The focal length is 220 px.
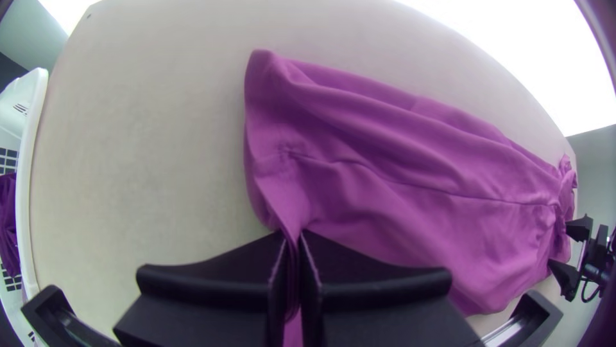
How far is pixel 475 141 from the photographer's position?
0.378 ft

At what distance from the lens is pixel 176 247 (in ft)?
0.34

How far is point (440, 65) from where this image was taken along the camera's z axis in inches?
4.99

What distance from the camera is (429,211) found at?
11.5cm

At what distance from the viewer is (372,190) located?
0.360 ft

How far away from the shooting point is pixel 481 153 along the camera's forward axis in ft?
0.38

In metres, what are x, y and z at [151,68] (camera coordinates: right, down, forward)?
(-0.085, -0.066, 0.102)

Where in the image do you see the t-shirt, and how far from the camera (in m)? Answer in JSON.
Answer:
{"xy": [385, 160], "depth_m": 0.114}

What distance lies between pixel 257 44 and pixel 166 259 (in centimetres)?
13.1

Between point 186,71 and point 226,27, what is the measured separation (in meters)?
0.04

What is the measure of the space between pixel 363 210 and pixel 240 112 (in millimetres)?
81

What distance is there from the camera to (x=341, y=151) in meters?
0.11

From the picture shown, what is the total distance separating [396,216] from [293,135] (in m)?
0.07

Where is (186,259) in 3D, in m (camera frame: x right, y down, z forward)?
(-0.057, 0.043, 0.103)

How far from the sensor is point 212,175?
0.348 ft

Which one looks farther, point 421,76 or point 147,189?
point 421,76

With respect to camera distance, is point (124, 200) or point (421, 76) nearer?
point (124, 200)
